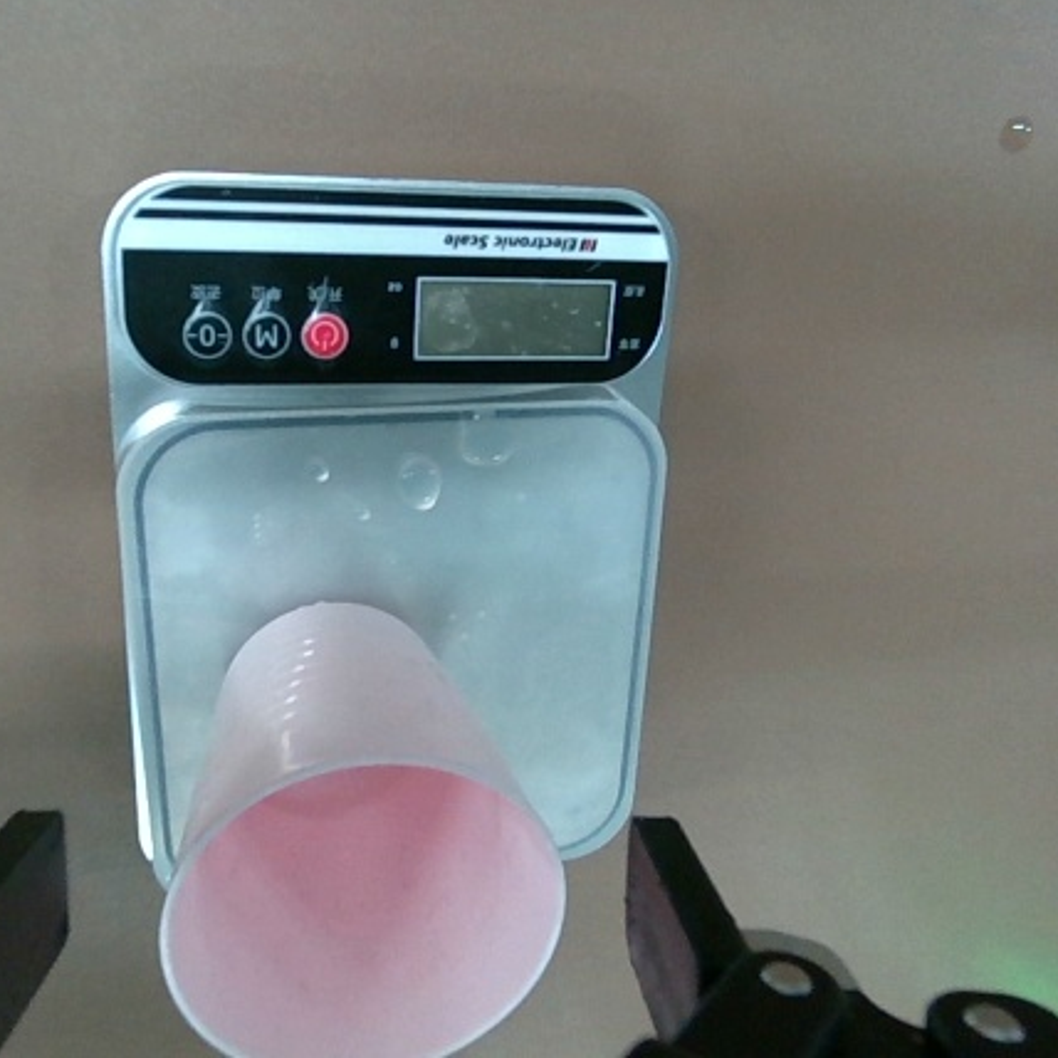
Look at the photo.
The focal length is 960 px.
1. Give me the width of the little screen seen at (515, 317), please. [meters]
0.021 m
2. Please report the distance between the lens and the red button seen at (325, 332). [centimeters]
24.5 cm
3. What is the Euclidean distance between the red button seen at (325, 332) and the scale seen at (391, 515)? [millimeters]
50 mm
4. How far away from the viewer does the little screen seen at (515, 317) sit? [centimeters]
25.6 cm
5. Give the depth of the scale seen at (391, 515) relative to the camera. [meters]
0.251 m
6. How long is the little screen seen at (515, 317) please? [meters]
0.055 m
